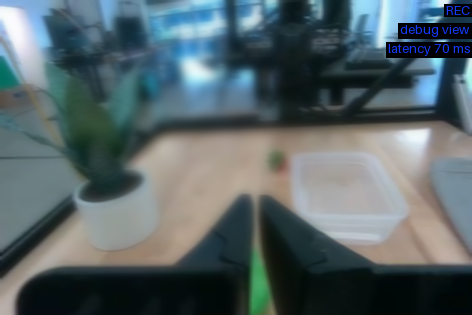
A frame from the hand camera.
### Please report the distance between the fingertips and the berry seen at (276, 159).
16.9 inches

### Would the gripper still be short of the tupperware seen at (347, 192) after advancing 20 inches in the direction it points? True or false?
False

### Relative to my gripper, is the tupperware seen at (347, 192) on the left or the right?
Right

